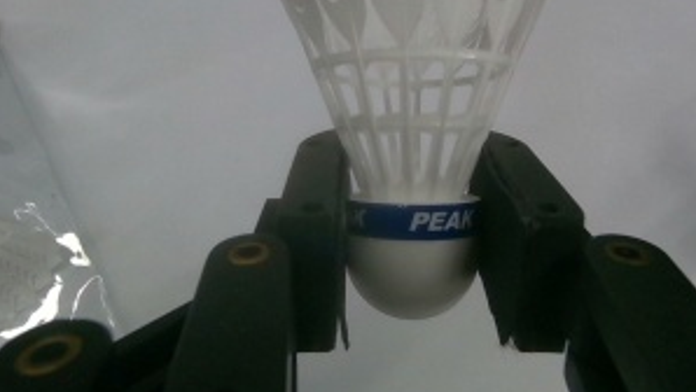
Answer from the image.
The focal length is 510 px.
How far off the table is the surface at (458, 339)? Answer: It's 0.0 cm up.
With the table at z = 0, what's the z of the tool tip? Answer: The tips are 18.4 cm up.
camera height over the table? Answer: The camera is at 28.8 cm.
